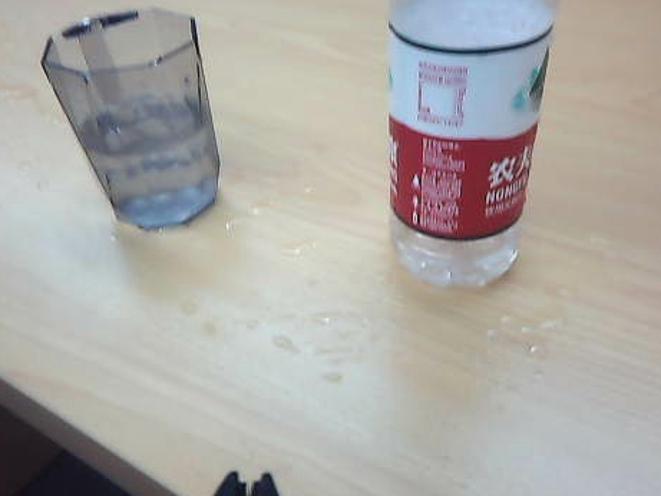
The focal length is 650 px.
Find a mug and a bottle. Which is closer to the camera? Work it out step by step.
Mug: pixel (135, 119), depth ≈ 32.9 cm
Bottle: pixel (469, 106), depth ≈ 24.4 cm
Depths: 24.4 < 32.9
Closer: bottle
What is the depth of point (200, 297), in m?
0.330
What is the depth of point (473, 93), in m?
0.240
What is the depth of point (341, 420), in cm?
26.7
